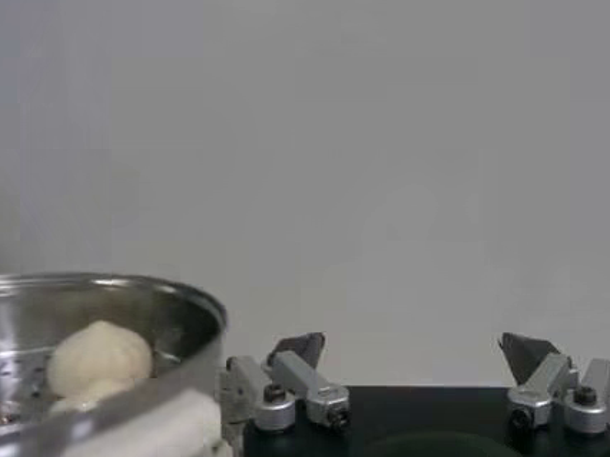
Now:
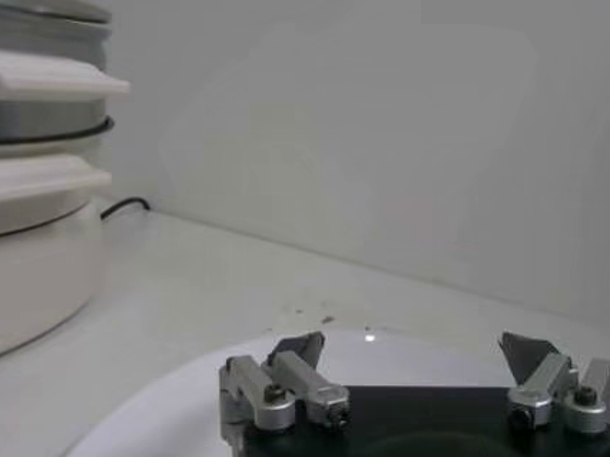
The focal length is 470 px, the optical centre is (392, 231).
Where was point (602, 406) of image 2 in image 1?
on the gripper
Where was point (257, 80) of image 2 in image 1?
[366, 294]
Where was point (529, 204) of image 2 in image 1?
out of view
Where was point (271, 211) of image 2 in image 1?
hidden
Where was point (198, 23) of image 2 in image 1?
[308, 240]
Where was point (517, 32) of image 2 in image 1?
out of view
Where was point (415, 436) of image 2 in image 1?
on the gripper
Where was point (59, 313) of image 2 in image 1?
out of view
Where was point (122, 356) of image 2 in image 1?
out of view
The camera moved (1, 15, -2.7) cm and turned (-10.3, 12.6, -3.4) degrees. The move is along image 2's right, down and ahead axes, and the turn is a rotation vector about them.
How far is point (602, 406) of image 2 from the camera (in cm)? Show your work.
Same point in image 1: it moves with the camera, so can't triangulate
Depth: about 14.8 cm
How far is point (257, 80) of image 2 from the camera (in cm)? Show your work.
Same point in image 1: (366, 294)
Lens distortion: small
Corrected for the turn = (366, 294) rotated by (10.3, -12.6, 3.4) degrees = (258, 205)
Disparity in y = 205 - 80 = 125 px
Pixels from centre = 205 - 231 = -26 px
Depth = (focal length * move down - pixels from centre * move ahead) / disparity = (470 * 15 - (-26) * (-2.7)) / 125 = (7050 - 70.2) / 125 = 6979.8 / 125 = 55.8 cm
